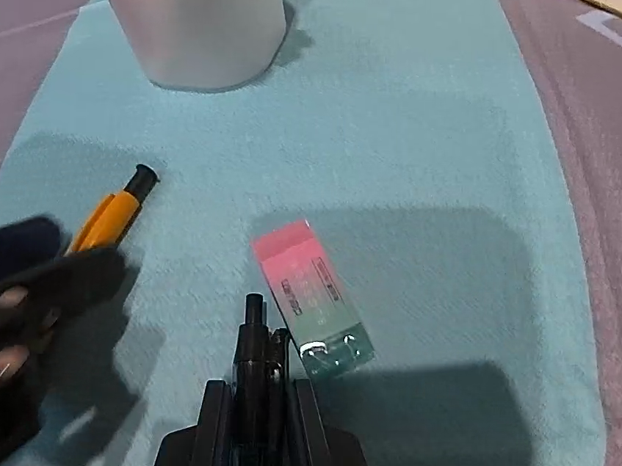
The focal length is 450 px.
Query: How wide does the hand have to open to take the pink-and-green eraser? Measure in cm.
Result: 1.9 centimetres.
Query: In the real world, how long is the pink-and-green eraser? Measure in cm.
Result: 4.8 centimetres.
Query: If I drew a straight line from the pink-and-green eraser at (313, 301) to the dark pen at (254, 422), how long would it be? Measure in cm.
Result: 3.9 centimetres.
